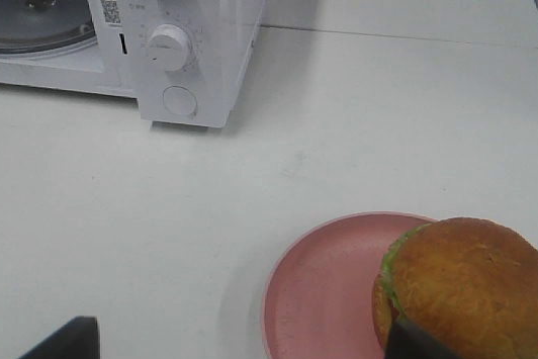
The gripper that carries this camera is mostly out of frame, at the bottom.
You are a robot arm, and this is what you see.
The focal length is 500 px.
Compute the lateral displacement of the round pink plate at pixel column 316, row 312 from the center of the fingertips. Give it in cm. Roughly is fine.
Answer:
Right: 6 centimeters.
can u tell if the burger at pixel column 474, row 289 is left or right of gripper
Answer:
Right.
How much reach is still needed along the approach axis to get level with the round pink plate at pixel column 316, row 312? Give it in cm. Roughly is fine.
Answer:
Roughly 23 centimeters.
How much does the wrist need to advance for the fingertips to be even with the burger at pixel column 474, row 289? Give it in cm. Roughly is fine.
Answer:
Roughly 14 centimeters.
